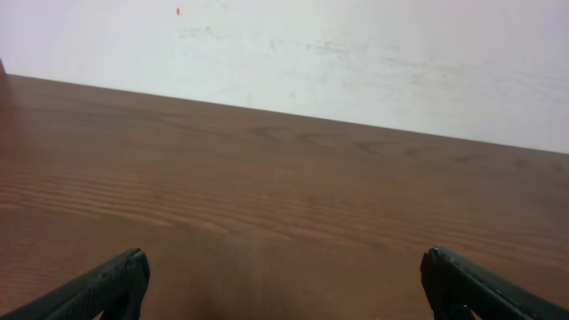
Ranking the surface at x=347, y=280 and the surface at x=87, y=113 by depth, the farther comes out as the surface at x=87, y=113.
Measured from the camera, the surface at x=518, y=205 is 45.7 cm away.
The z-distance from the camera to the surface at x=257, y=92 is 57.1 cm.
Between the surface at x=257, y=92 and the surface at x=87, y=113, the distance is 29.4 cm.
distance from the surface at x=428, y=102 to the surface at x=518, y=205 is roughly 24.6 cm
